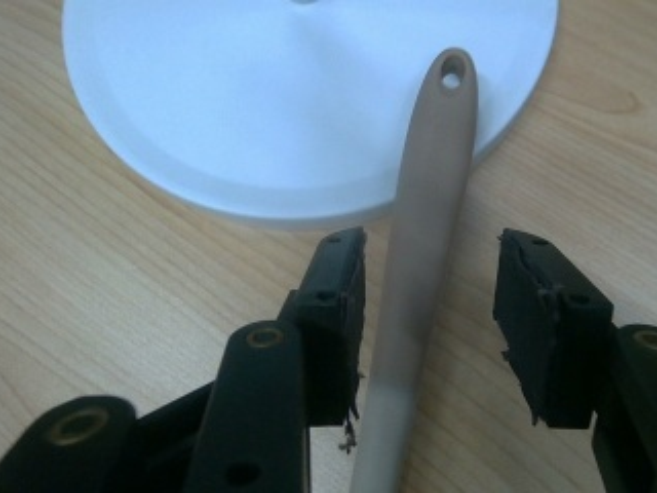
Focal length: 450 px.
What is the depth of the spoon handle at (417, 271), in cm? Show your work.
Real size ≈ 1.9 cm
Endpoints: (387, 266), (443, 277)
Apparent size = sqrt((443 - 387)^2 + (277 - 266)^2) = 57 px
Distance = focal length * real size / apparent size = 450 * 1.9 / 57 = 15.0 cm
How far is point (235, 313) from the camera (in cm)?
16.7
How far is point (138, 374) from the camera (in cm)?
16.3
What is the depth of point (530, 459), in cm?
15.1
